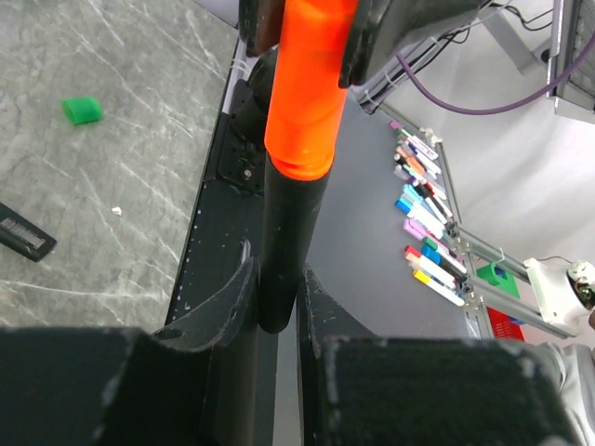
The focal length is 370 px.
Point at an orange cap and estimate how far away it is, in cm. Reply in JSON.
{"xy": [309, 98], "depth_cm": 7.1}
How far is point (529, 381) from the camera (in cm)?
3.3
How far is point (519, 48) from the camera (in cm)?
65.0
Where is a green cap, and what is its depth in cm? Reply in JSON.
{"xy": [81, 111], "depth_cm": 37.1}
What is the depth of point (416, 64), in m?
0.69
